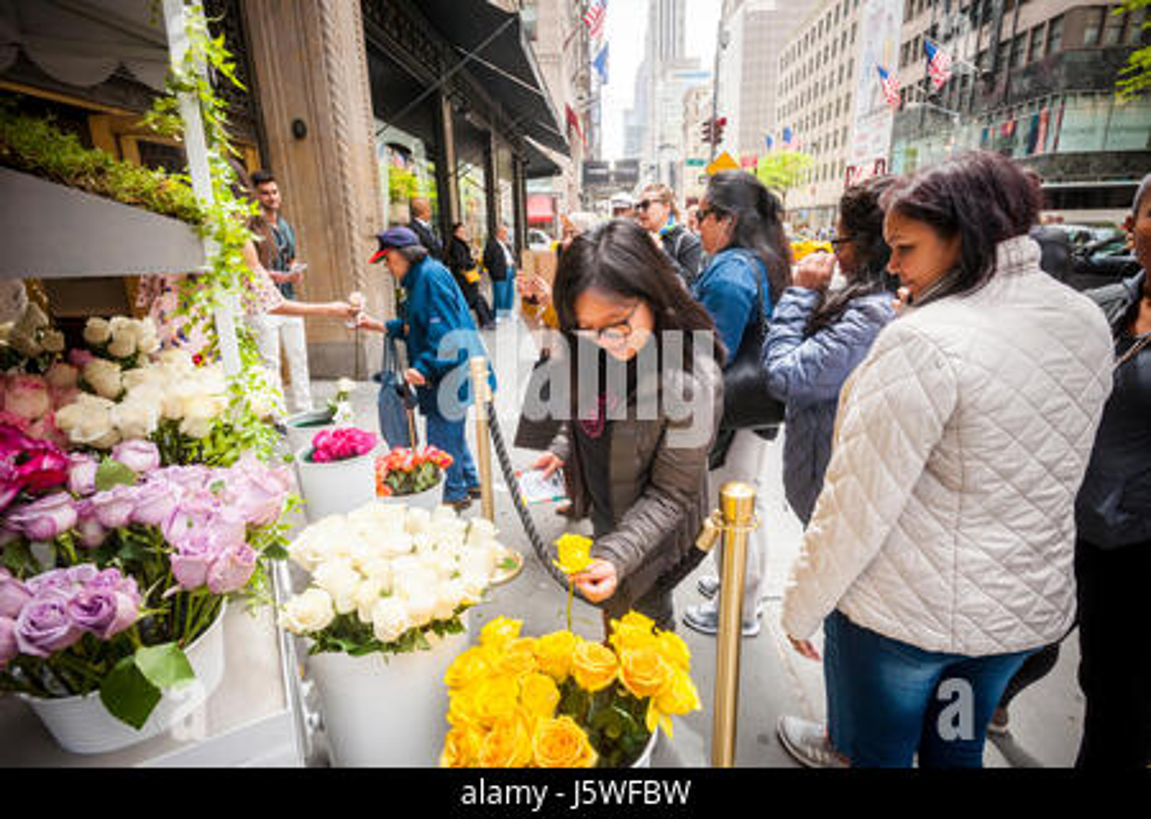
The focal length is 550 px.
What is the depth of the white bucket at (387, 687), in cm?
97.5
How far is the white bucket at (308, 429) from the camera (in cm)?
257.8
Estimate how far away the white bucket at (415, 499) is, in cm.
246.2
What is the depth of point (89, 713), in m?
0.853
